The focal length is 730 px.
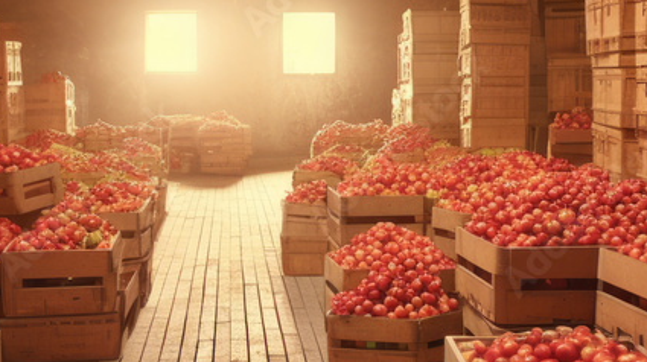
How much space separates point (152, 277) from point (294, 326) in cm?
198

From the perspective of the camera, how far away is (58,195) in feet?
22.8

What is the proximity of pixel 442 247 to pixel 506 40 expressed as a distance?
4.14 m

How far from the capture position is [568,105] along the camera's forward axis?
10600 millimetres

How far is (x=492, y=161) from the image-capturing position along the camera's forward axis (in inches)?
316

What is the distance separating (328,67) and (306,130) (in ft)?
5.07

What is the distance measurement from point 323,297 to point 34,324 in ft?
8.57

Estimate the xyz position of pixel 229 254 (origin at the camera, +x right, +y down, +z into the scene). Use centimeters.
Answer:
(-106, 80, 808)

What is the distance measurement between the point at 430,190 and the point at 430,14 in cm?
488

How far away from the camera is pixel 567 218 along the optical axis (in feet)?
15.7

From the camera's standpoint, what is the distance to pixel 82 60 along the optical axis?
635 inches

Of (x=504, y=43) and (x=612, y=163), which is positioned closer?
(x=612, y=163)

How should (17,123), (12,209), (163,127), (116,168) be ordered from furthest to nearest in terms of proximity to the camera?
(163,127) > (17,123) > (116,168) > (12,209)

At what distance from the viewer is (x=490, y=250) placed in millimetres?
4557

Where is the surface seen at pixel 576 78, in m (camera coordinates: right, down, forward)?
(3.44, -1.46, 10.59)

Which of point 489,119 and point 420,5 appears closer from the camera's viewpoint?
point 489,119

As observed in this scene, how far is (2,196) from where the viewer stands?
6230 millimetres

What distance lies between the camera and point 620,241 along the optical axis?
14.3 ft

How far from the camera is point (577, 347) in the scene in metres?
3.17

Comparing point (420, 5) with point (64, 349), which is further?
point (420, 5)

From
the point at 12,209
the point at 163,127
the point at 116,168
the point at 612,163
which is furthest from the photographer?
the point at 163,127

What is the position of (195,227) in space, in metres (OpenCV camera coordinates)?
(-1.70, 0.60, 9.56)

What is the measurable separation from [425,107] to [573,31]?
231 centimetres
